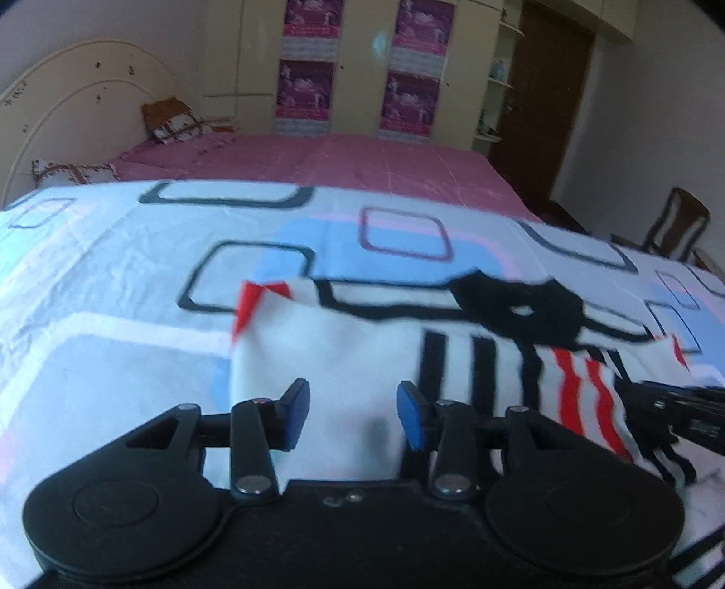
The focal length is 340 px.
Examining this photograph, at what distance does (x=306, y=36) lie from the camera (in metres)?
1.698

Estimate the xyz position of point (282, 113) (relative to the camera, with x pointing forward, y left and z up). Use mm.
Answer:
(2060, 512, 1374)

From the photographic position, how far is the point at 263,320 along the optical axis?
0.733 ft

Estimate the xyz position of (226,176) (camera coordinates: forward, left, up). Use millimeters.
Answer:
(1177, 502, 513)

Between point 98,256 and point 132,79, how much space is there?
152.3cm

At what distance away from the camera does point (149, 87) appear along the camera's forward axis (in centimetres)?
123.0

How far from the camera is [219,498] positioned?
0.053 metres

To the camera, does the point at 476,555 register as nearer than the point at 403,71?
Yes

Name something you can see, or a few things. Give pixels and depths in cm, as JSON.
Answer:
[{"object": "patterned bedsheet", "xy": [113, 281], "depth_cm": 25.4}, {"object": "pink bedcover", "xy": [340, 159], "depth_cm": 130.2}, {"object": "white shirt", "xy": [345, 354], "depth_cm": 21.6}]

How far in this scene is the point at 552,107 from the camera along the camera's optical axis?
233.5 centimetres

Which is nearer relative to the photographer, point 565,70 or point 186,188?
point 186,188

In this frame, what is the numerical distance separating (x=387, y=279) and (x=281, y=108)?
2.278 meters

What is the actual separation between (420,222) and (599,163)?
3051 millimetres

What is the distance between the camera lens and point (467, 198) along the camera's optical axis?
1150mm

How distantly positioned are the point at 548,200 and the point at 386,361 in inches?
140.51

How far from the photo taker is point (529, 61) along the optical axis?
2.067 m

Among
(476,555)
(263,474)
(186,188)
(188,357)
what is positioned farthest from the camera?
(186,188)

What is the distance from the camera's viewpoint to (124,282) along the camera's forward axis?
0.256m
